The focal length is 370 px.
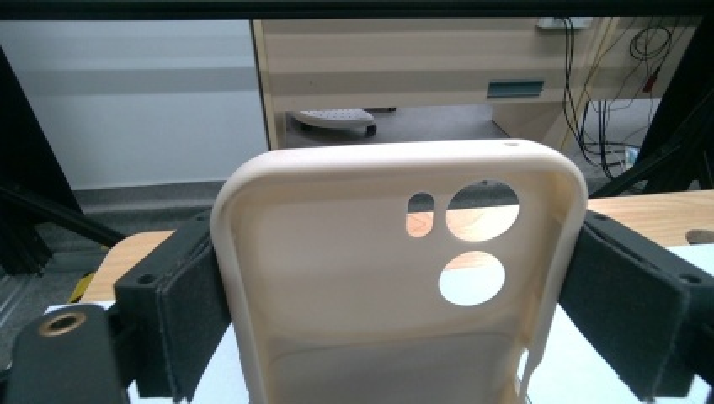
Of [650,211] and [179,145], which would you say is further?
[179,145]

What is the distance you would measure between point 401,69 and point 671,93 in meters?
0.85

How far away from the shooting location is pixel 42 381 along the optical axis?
0.159ft

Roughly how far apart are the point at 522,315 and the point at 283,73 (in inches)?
48.84

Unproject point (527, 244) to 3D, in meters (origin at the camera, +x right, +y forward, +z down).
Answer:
(0.042, 0.090, 0.011)

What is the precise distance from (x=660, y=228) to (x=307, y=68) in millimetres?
1084

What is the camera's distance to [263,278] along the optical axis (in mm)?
85

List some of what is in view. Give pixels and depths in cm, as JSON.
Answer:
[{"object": "cream phone case", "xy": [396, 278], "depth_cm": 9.0}]

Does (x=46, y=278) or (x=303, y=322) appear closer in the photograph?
(x=303, y=322)

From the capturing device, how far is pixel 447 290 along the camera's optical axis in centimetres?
26.6

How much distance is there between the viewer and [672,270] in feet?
0.22

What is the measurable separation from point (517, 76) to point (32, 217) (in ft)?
5.46

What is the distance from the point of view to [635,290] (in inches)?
2.85

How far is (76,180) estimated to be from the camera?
1.31 meters

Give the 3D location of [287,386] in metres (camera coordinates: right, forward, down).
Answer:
(-0.021, 0.105, 0.053)

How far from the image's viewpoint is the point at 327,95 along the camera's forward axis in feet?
4.21

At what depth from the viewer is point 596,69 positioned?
1.35 m

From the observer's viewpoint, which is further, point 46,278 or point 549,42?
point 549,42
